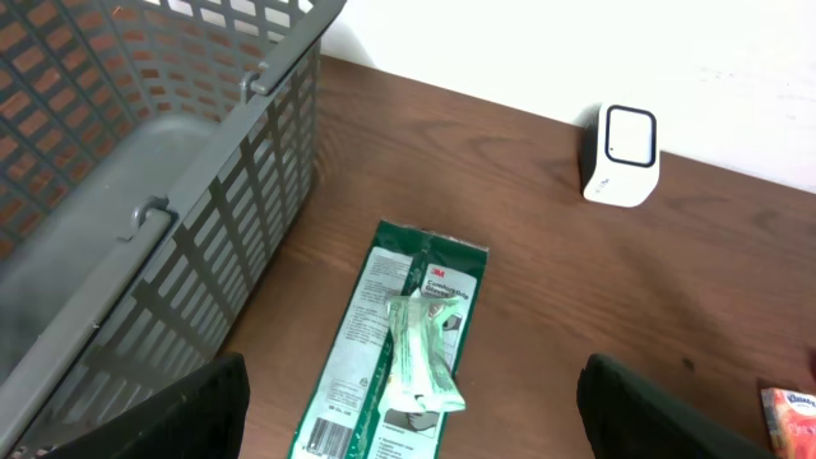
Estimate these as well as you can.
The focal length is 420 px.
from the fingertips, is the package @ (x=417, y=259) under 30 centimetres away
(yes/no)
Answer: No.
